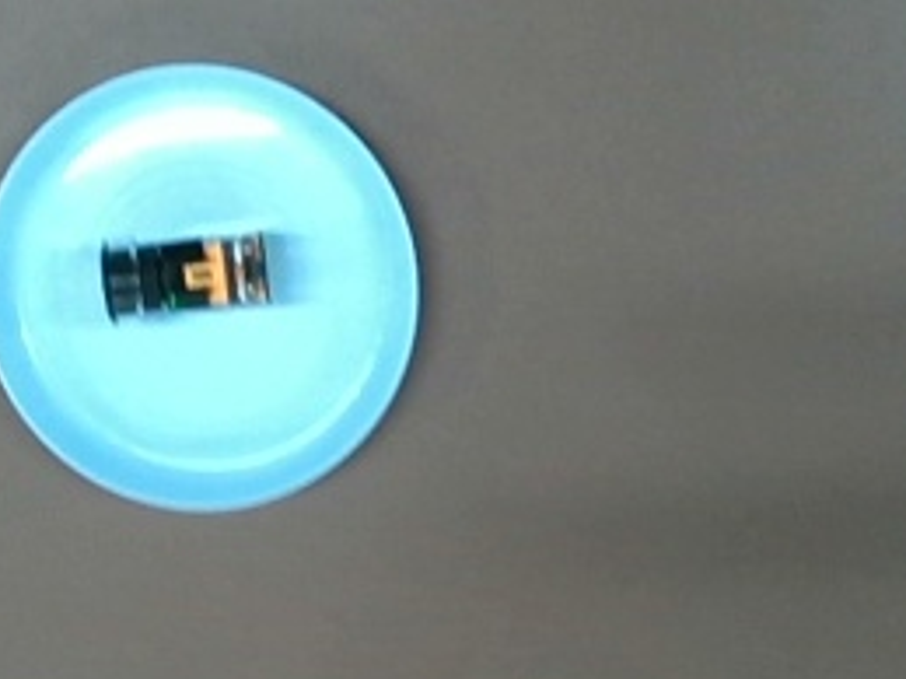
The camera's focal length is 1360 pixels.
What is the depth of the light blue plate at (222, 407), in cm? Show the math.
Actual size ≈ 18.6 cm
Edges: (199, 64), (199, 509)
Size in pixels = 509 − 64 = 445 px
Depth = focal length × actual size / size in pixels = 1360 × 18.6 / 445 = 56.8 cm
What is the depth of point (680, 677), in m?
0.600
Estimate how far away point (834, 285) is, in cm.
56.5
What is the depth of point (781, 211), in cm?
56.1
